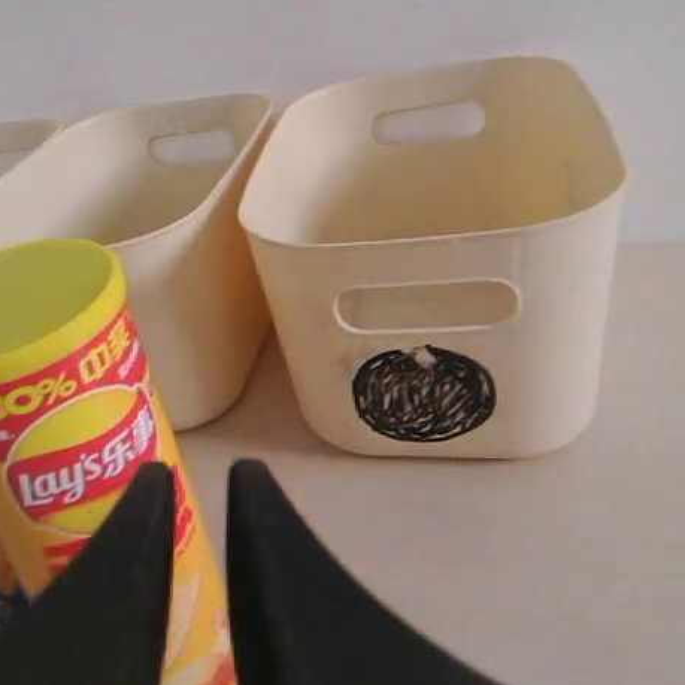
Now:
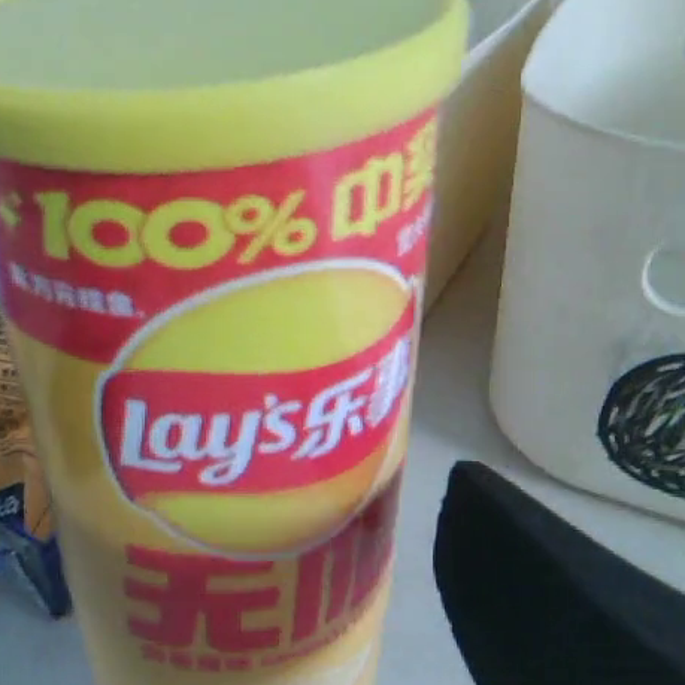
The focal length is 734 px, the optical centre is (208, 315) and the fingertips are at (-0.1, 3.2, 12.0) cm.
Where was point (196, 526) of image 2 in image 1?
[71, 525]
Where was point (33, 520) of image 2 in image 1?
[0, 583]
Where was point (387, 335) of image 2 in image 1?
[130, 411]
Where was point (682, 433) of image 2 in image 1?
[404, 401]
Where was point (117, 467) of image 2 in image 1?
[24, 508]
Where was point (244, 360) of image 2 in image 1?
[64, 442]
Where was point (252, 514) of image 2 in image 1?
[95, 510]
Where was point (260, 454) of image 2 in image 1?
[88, 481]
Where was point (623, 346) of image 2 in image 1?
[346, 360]
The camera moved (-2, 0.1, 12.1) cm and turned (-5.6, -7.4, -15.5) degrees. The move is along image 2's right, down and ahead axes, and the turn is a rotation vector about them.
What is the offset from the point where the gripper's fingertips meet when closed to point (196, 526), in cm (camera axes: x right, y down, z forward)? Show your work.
In image 1: (71, 525)
Lens distortion: small
With the camera's turn undone = (71, 525) rotated by (5.6, 7.4, 15.5) degrees = (129, 417)
Shift in y = 417 - 526 = -109 px
Pixels from centre = 417 - 315 = 102 px
Depth = (focal length · move down - pixels from centre · move ahead) / shift = (734 · 0.1 - 102 · 12.1) / (-109) = (73.4 - 1234.2) / (-109) = -1160.8 / (-109) = 10.6 cm
Right of the camera = (x - centre x) · depth / focal length = (196 - 208) · 10.6 / 734 = -0.2 cm
Down from the camera = (y - centre y) · depth / focal length = (526 - 315) · 10.6 / 734 = 3.0 cm
From the fingertips = (right, down, depth) - fingertips = (-0.2, 3.0, 10.6) - (-0.1, 3.2, 12.0) = (-0.1, -0.2, -1.4) cm
Would closing now pinch that exact spot? yes
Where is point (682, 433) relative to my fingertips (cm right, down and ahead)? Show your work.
In image 1: (404, 401)
Lens distortion: small
With the camera's turn undone = (404, 401) rotated by (5.6, 7.4, 15.5) degrees = (484, 395)
Shift in x = 484 - 682 = -198 px
Pixels from centre = 484 - 208 = 276 px
Depth = (focal length · move right - pixels from centre · move ahead) / shift = (734 · (-2) - 276 · 12.1) / (-198) = (-1468 - 3339.6) / (-198) = -4807.6 / (-198) = 24.3 cm
Right of the camera ≈ 15.5 cm
Down from the camera ≈ 3.9 cm
From the fingertips = (right, down, depth) - fingertips = (15.5, 3.9, 24.3) - (-0.1, 3.2, 12.0) = (15.6, 0.7, 12.3) cm
Would closing now pinch that exact spot? no
